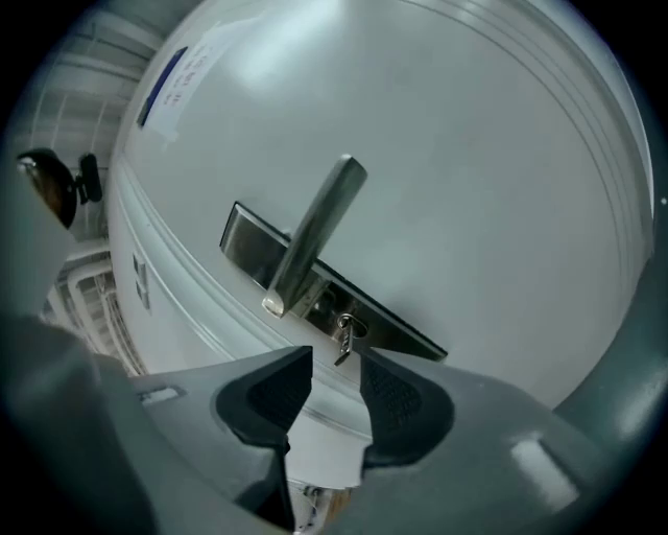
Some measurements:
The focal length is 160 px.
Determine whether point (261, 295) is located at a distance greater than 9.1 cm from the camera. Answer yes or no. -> yes
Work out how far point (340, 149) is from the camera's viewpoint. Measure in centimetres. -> about 13.3 cm
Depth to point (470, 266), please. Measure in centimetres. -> about 13.4 cm
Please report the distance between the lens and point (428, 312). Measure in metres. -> about 0.155 m
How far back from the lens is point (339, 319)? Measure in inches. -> about 7.0 in
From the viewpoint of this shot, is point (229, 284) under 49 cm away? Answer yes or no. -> yes
